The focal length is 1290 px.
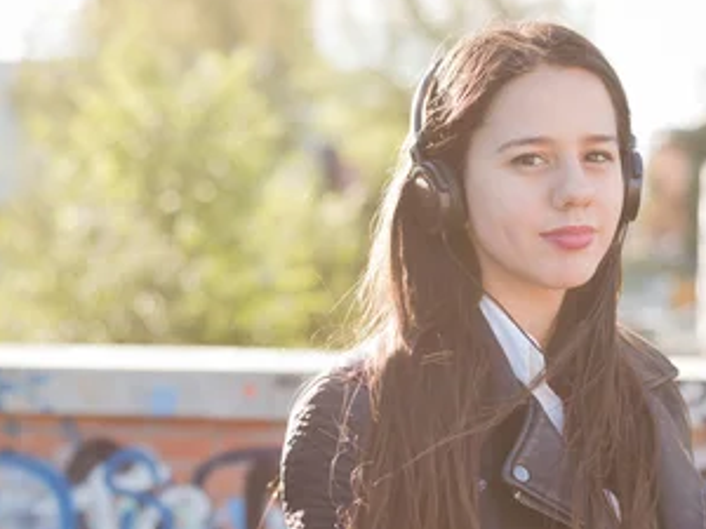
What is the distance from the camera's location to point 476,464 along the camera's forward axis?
193 cm

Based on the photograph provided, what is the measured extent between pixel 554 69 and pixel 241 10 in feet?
122

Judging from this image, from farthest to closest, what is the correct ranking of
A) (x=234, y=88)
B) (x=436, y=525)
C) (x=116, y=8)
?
(x=116, y=8) → (x=234, y=88) → (x=436, y=525)

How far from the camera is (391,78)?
33.1m

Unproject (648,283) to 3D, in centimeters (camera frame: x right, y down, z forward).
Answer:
(1184, 75, 5138)

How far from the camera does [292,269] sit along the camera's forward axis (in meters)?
17.8

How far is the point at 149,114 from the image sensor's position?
17663 millimetres

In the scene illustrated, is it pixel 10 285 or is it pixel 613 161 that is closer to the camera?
pixel 613 161

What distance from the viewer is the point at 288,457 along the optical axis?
77.7 inches

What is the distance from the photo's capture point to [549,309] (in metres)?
2.11

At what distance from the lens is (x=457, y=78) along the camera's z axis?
204 cm

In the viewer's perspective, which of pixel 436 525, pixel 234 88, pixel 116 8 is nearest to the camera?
pixel 436 525

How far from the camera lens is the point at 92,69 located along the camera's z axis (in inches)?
1282

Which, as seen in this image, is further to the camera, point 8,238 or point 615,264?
point 8,238

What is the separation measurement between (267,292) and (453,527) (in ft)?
50.1

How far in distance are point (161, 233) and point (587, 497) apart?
1558cm

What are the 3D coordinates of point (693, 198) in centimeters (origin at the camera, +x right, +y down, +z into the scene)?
(1325, -257, 4997)

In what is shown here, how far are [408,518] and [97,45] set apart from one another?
33202mm

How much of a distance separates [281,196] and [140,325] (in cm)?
285

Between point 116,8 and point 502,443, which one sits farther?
point 116,8

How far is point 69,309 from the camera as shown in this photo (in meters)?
16.9

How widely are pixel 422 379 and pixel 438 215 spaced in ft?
0.86

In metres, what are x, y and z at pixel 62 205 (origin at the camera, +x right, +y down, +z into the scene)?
(-4.17, -0.84, 18.65)
